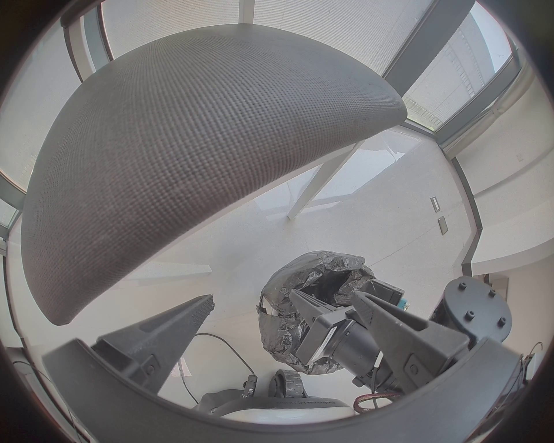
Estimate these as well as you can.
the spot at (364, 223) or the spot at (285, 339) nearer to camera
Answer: The spot at (285, 339).
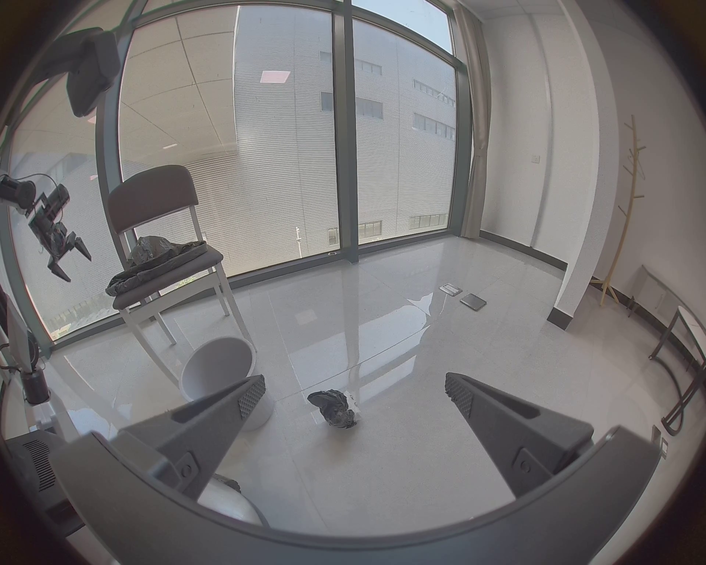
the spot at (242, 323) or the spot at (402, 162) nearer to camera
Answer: The spot at (242, 323).
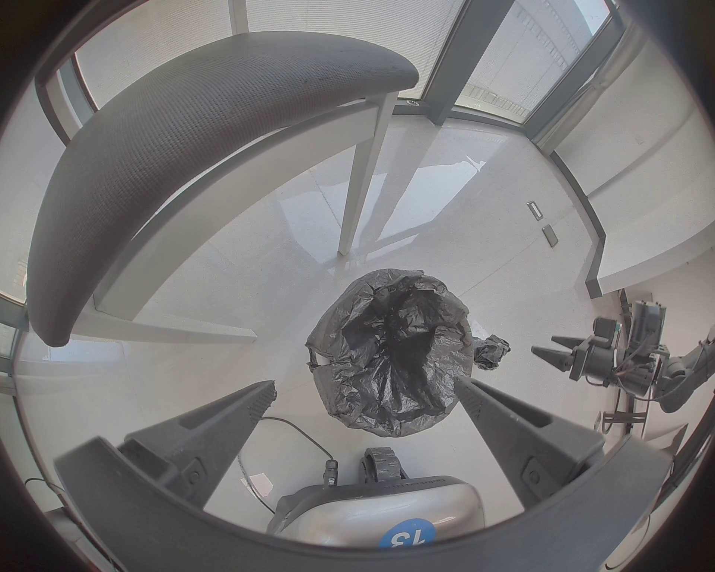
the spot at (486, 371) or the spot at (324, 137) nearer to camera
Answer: The spot at (324, 137).
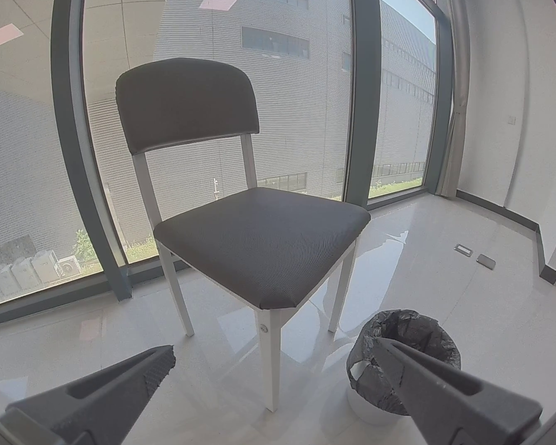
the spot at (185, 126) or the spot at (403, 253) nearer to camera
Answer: The spot at (185, 126).
